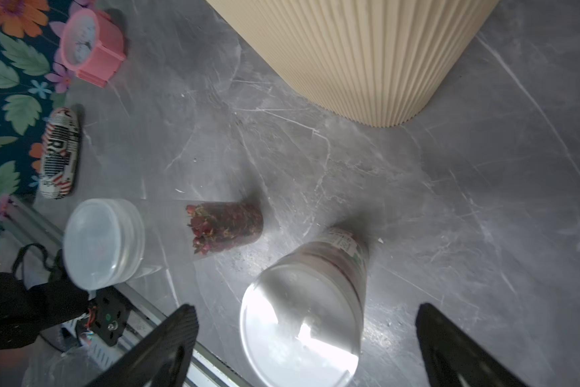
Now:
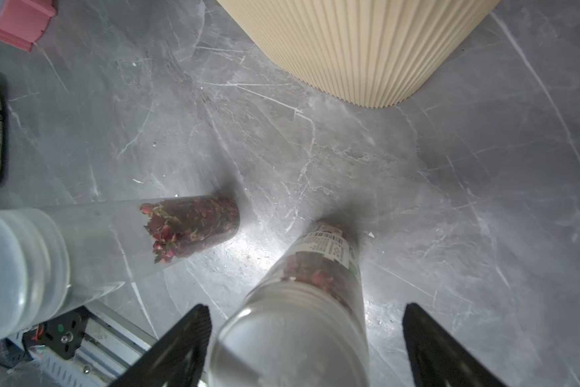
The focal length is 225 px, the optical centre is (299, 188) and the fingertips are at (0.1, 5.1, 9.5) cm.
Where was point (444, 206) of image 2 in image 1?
[448, 215]
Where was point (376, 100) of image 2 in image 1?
[383, 119]
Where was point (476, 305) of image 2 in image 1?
[483, 310]
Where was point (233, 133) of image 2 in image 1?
[260, 150]
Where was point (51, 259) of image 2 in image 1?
[135, 236]
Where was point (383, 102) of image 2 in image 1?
[390, 121]
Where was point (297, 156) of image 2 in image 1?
[314, 169]
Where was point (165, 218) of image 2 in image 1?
[205, 216]
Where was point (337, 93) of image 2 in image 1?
[349, 115]
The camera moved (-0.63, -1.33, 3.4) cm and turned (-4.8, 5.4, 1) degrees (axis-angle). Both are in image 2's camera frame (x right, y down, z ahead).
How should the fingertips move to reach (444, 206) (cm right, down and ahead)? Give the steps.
Same point in image 1: (448, 215)
Lens distortion: small
Corrected for the turn = (448, 215) rotated by (4.8, -5.4, -1) degrees = (419, 193)
Shift in x = 419 - 444 = -25 px
Pixels from centre = 419 - 299 = 120 px
Depth = (focal length * move right - pixels from centre * move ahead) / shift = (225 * (-0.63) - 120 * 3.4) / (-25) = (-141.75 - 408) / (-25) = -549.75 / (-25) = 22.0 cm
Right of the camera ~ 14.1 cm
Down from the camera ~ 1.6 cm
Offset = (right, down, depth) - fingertips = (14.1, 1.6, 22.0) - (0.1, 5.1, 9.5) = (14.0, -3.5, 12.5) cm
If I closed now, would that point be between the fingertips? no
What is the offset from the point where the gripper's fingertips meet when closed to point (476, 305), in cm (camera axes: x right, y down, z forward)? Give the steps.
Same point in image 1: (483, 310)
Lens distortion: small
Corrected for the turn = (483, 310) rotated by (4.8, -5.4, -1) degrees = (446, 277)
Shift in x = 446 - 476 = -30 px
Pixels from centre = 446 - 299 = 147 px
Depth = (focal length * move right - pixels from centre * move ahead) / shift = (225 * (-0.63) - 147 * 3.4) / (-30) = (-141.75 - 499.8) / (-30) = -641.55 / (-30) = 21.4 cm
Right of the camera ~ 16.9 cm
Down from the camera ~ 10.4 cm
Offset = (right, down, depth) - fingertips = (16.9, 10.4, 21.4) - (0.1, 5.1, 9.5) = (16.8, 5.3, 11.9) cm
If I closed now, would that point be between the fingertips? no
